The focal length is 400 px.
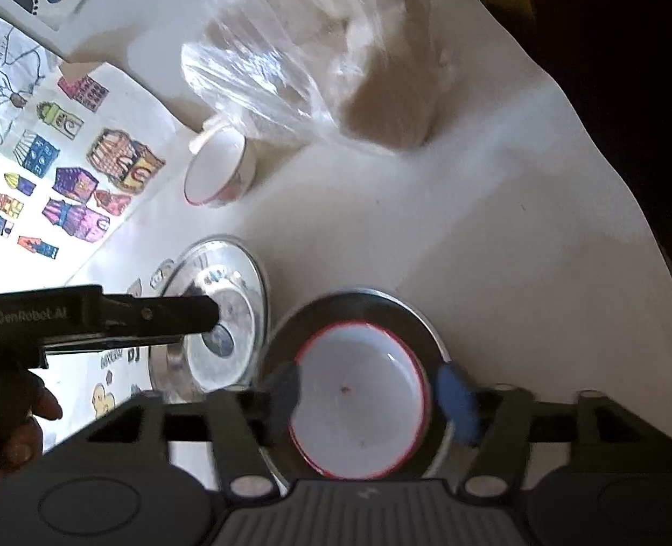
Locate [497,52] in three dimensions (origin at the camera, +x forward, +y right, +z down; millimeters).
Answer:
(263, 123, -175)

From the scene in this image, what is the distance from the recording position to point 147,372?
1.277 ft

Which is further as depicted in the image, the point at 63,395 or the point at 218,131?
the point at 63,395

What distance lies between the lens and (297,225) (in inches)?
12.78

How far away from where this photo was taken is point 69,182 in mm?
435

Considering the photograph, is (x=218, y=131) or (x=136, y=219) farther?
(x=136, y=219)

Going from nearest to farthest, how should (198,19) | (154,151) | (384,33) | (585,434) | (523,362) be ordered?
(585,434) < (523,362) < (384,33) < (198,19) < (154,151)

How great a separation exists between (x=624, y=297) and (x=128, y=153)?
0.512 m

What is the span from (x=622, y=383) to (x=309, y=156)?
0.296m

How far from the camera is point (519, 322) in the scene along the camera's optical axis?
206 millimetres

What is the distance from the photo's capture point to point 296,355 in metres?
0.221

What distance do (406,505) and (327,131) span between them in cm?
24.2

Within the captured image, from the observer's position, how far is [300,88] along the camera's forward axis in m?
0.236

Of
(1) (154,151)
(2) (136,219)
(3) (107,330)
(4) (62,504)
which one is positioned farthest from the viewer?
(2) (136,219)

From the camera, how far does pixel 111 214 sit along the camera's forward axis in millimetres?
509

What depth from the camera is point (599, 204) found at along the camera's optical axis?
0.193m

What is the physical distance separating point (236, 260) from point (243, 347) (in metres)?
0.068

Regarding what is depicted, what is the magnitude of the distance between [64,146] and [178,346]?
0.292 m

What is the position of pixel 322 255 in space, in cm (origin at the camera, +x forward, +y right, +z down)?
(30.0, -1.0, -1.3)

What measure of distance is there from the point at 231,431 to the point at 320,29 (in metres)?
0.244

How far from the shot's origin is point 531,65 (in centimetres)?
24.2

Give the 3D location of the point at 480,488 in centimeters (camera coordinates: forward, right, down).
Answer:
(5.4, 2.2, 3.4)
